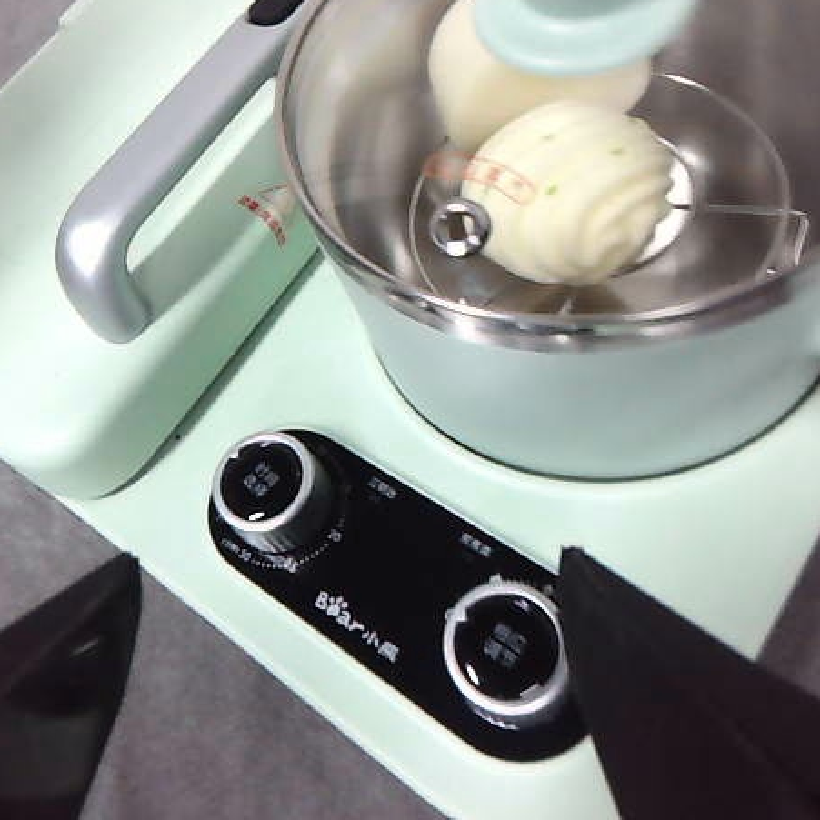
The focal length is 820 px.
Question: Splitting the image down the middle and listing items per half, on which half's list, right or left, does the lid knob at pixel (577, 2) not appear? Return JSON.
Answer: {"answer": "left"}

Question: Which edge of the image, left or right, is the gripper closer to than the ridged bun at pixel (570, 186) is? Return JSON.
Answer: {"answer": "left"}

